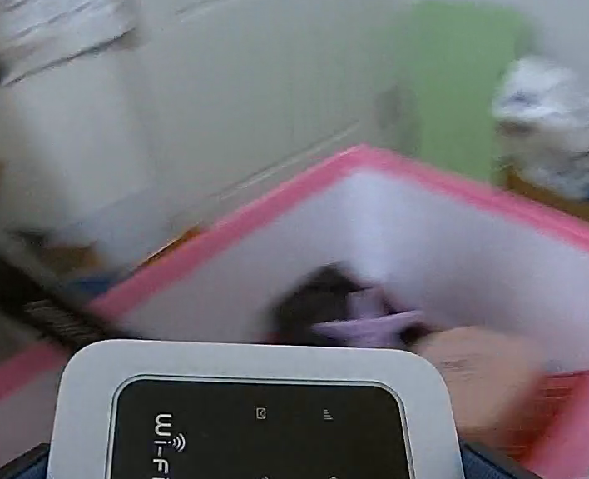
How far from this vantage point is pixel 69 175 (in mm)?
1299

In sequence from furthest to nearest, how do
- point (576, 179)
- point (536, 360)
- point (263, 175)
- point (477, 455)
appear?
point (263, 175) → point (576, 179) → point (536, 360) → point (477, 455)

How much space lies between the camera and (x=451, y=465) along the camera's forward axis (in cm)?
11.9

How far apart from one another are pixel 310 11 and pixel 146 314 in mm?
1410

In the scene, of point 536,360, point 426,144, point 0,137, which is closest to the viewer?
point 536,360

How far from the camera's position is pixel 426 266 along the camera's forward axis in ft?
1.181

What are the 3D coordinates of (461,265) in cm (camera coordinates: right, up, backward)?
(9.3, -1.3, -33.8)

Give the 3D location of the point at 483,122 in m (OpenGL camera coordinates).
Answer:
(0.514, 0.327, -1.624)

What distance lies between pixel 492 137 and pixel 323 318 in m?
1.395

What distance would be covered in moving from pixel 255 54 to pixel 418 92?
1.785 ft

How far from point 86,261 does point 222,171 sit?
1.494 ft

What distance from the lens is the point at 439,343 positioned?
33.1cm

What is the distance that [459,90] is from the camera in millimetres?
1659

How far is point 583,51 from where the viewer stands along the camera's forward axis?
1320 millimetres

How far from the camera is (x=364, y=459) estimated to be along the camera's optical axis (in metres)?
0.119

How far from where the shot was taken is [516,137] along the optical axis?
1.337 meters

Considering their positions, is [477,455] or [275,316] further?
[275,316]

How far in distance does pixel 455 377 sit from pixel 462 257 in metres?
0.067

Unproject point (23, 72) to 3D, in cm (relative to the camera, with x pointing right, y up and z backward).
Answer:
(-54.5, 35.5, -115.9)

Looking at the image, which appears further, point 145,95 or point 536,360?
point 145,95

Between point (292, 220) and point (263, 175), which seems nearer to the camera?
point (292, 220)

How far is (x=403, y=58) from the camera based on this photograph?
1790mm

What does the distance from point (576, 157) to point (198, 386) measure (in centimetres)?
132.2
